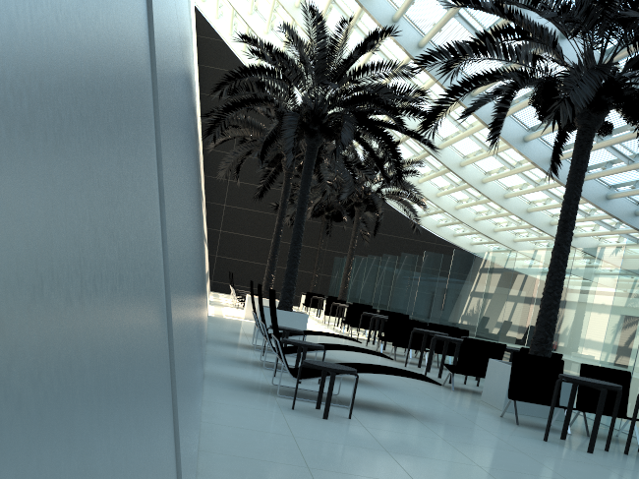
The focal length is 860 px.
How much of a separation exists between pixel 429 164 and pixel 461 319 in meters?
14.0

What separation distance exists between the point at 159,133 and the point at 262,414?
4964 mm

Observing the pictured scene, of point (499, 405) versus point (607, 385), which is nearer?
point (607, 385)

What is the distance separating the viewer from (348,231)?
43.0 metres

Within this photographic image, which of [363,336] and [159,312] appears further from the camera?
[363,336]

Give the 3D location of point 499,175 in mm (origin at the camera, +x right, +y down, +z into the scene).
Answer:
(5818, -1977, 28981)

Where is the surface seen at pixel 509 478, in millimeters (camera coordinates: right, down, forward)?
(1585, 1970, 6991)

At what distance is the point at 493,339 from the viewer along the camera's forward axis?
17.8 metres

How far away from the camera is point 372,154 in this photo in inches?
756

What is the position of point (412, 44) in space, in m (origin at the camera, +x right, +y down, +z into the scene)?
(2.45, -5.09, 24.40)

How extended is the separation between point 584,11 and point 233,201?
3190 cm

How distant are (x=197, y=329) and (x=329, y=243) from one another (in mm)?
35124

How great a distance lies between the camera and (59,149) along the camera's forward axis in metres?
1.15

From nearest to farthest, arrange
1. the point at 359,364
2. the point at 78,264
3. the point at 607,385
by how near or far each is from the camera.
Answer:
the point at 78,264 → the point at 607,385 → the point at 359,364

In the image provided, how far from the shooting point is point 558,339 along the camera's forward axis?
1490cm

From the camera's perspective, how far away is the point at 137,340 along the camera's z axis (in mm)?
2058

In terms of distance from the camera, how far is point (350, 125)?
16.7 meters

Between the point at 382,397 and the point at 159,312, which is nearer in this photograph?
the point at 159,312

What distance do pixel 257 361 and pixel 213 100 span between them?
31.1 meters

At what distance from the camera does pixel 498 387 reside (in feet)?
40.3

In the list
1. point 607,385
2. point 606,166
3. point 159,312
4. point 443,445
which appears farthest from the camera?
point 606,166

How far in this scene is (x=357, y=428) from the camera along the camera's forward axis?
8.16 meters

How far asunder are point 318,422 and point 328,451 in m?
1.38
